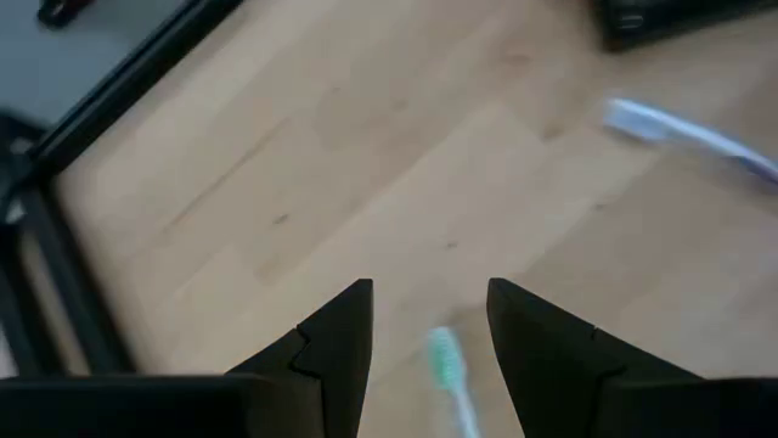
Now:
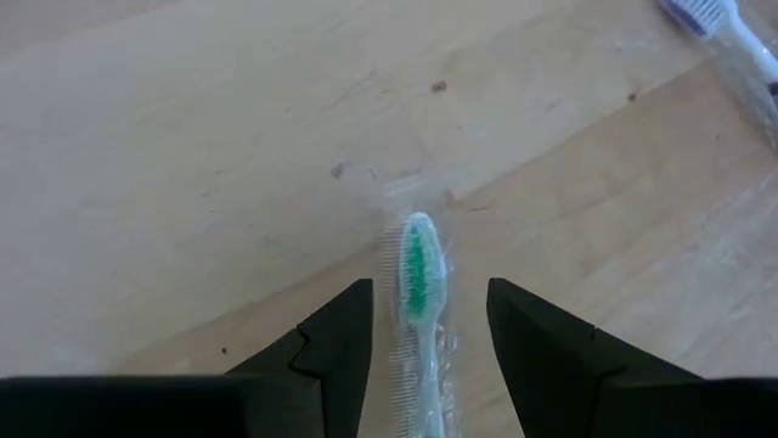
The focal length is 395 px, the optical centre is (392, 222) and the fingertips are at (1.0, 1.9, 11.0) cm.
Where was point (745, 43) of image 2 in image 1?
[691, 135]
